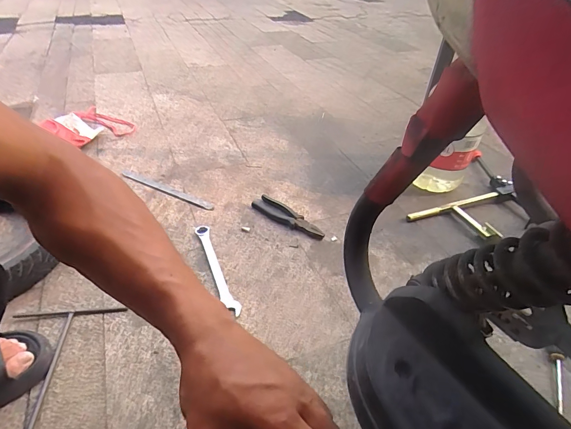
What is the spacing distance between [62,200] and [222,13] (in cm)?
226.6

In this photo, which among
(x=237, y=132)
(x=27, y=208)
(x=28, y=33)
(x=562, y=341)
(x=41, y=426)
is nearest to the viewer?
(x=27, y=208)

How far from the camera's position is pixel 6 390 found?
0.483 meters

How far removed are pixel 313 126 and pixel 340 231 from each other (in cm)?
56.5

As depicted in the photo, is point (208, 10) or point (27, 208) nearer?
point (27, 208)

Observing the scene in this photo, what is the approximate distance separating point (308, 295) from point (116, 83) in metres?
1.164

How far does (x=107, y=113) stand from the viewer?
1.137m

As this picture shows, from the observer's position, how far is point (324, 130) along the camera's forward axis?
1223mm

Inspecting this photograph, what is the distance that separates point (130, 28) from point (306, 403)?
218.3 centimetres

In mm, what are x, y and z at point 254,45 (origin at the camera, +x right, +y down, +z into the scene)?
(-168, -920, 1890)

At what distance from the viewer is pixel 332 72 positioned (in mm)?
1730

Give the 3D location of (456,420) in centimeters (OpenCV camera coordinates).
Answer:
(10.2, 12.4, 20.9)

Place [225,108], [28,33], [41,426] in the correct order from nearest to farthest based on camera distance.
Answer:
[41,426] → [225,108] → [28,33]

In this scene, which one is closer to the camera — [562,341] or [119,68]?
[562,341]

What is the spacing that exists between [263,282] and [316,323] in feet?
0.434

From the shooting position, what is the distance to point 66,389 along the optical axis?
51.0 cm

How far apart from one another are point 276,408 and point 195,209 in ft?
2.170

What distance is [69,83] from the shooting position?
129.4 cm

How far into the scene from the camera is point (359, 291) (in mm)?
299

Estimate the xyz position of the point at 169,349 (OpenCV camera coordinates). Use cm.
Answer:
(-18.8, 21.8, 56.3)

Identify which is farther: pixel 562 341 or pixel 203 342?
pixel 562 341

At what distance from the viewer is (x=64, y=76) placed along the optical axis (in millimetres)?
1342

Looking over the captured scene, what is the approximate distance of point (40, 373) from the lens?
0.508m
